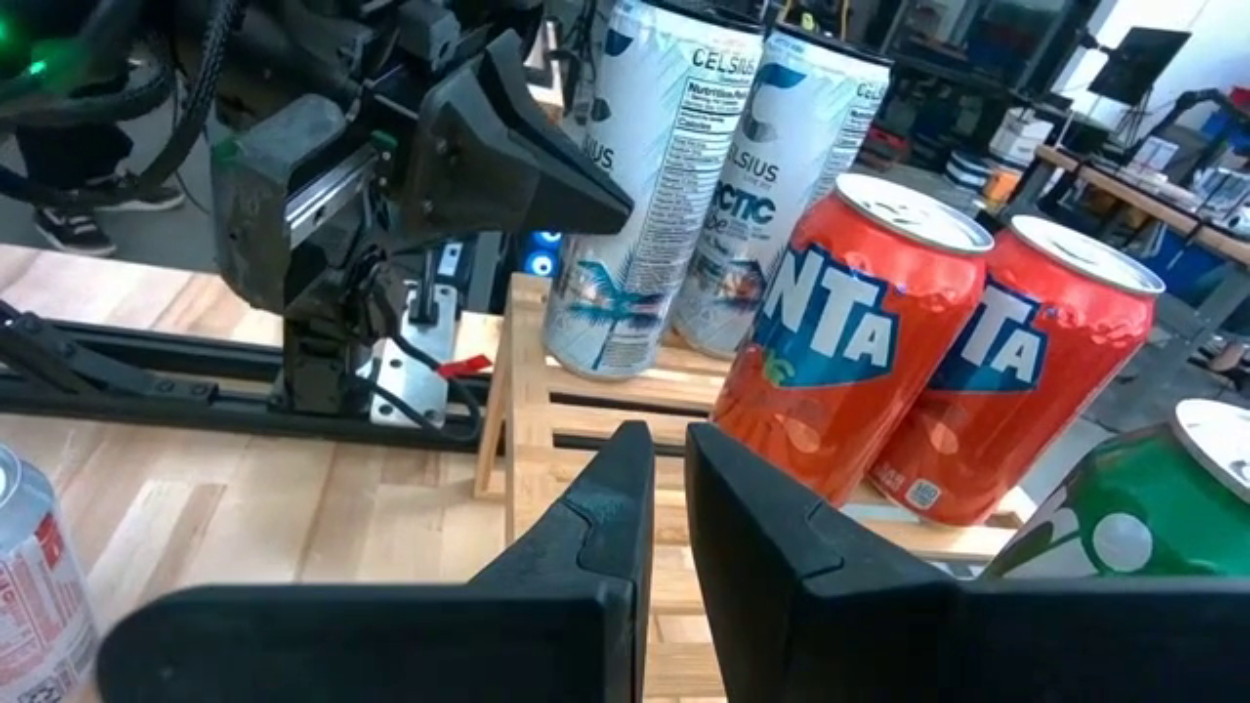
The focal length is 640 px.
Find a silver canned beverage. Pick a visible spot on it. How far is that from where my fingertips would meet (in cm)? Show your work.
Where the fingertips would meet: at (682, 454), depth ≈ 10.9 cm
Silver canned beverage: at (823, 81), depth ≈ 25.7 cm
Ahead = object depth - fingertip depth = 25.7 - 10.9 = 14.8 cm
Right of the fingertips ≈ 7.2 cm
Down from the fingertips ≈ -12.6 cm
Straight-line distance = √(ahead² + right² + down²) = √(14.8² + 7.2² + (-12.6)²) = 20.7 cm
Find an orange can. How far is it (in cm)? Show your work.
Location: (879, 280)
Opposite edges: (772, 277), (926, 377)
Size in pixels = √((926 - 772)² + (377 - 277)²) = 184 px
Physical size ≈ 6.0 cm
Depth = focal length · physical size / size in pixels = 640 · 6.0 / 184 = 20.9 cm
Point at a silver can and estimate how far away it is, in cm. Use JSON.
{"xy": [49, 635], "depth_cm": 25.2}
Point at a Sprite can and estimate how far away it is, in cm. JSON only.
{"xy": [1143, 516], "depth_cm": 11.9}
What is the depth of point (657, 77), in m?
0.215
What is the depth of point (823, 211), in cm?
20.6
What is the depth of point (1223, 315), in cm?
243.0
